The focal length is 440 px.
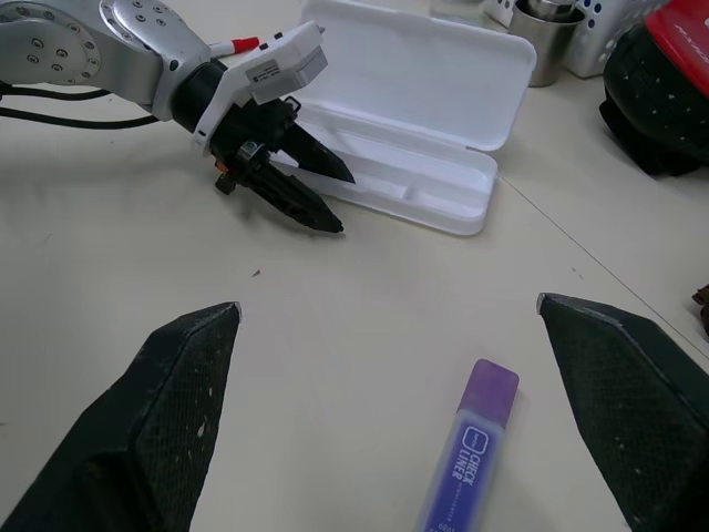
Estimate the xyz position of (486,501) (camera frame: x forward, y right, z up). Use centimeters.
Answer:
(21.3, 6.8, -11.5)

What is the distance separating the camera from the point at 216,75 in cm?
28.3

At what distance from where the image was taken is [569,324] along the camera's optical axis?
0.090m

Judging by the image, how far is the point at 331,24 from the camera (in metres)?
0.357

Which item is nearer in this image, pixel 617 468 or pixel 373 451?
pixel 617 468

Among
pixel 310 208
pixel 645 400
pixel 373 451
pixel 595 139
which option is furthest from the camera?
pixel 595 139

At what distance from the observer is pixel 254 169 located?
28.7cm

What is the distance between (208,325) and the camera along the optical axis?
85mm

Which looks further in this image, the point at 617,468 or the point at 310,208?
the point at 310,208

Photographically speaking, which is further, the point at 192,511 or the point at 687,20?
the point at 687,20

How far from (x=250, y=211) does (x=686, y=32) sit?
373 millimetres

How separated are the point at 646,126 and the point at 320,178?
0.948 feet

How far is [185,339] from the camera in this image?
0.075 metres

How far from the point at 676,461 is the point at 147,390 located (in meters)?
0.076

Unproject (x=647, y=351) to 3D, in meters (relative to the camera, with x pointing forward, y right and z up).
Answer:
(0.068, 0.047, -0.013)

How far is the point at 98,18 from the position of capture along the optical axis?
0.254 metres

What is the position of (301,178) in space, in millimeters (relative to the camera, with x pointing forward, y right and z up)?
(346, -37, 70)

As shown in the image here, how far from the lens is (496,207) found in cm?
35.2

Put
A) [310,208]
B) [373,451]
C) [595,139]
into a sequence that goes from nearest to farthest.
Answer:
[373,451] → [310,208] → [595,139]

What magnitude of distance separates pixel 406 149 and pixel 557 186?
13.5cm

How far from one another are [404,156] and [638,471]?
337 millimetres

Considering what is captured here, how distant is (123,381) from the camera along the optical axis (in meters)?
0.067

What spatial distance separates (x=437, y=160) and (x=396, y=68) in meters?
0.083
